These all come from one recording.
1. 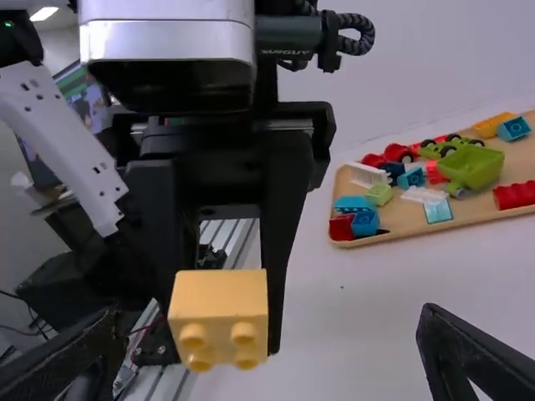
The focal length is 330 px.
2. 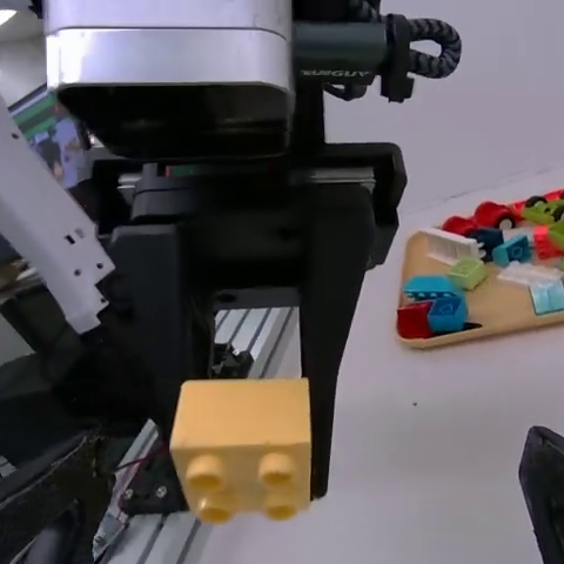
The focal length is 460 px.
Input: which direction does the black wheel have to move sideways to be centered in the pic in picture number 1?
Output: Left.
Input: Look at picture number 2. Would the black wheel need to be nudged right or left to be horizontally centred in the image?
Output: Left.
